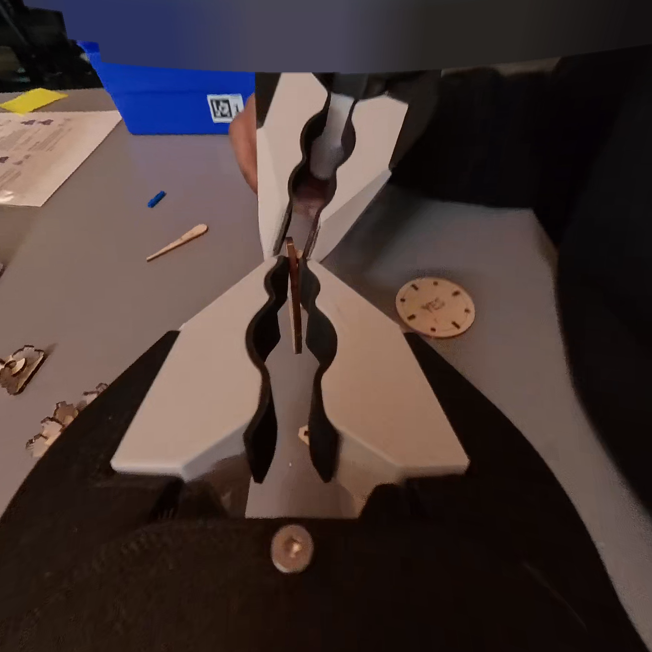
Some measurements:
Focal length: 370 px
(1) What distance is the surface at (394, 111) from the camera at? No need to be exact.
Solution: It's roughly 0.17 metres from the lens.
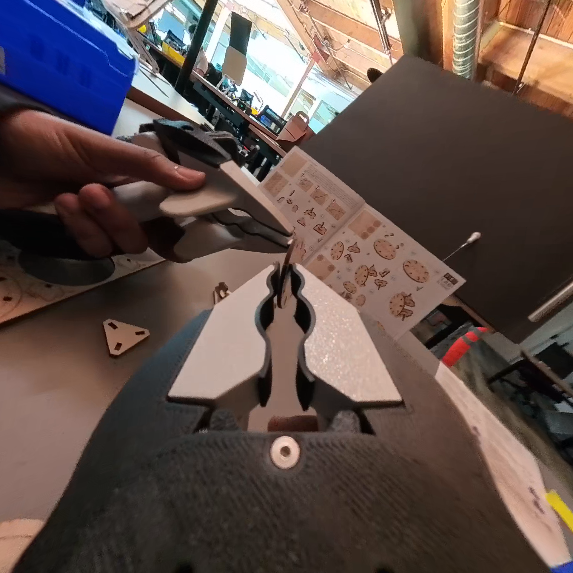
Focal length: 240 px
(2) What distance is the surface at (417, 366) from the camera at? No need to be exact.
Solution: It's roughly 0.07 metres from the lens.
